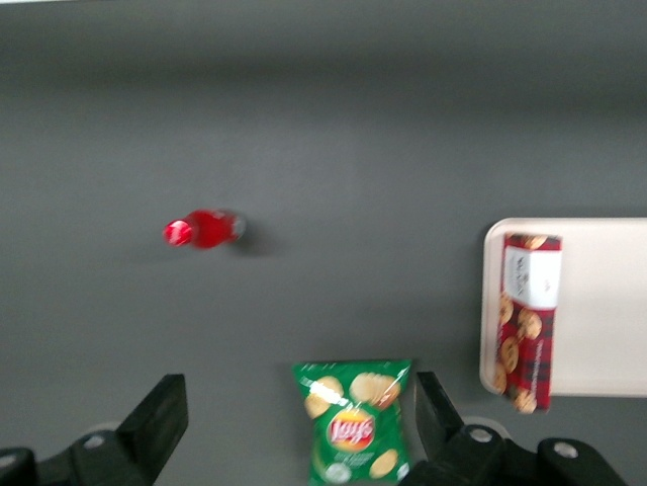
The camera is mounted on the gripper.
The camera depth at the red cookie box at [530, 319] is 49 cm.
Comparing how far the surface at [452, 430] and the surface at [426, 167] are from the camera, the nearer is the surface at [452, 430].
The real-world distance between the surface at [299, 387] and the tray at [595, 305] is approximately 46 cm.
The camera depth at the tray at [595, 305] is 59 cm.
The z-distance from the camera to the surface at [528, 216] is 58 cm.
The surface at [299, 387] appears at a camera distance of 58 cm.
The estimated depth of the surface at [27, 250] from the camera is 61 cm.
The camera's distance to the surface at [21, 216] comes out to 61 cm.
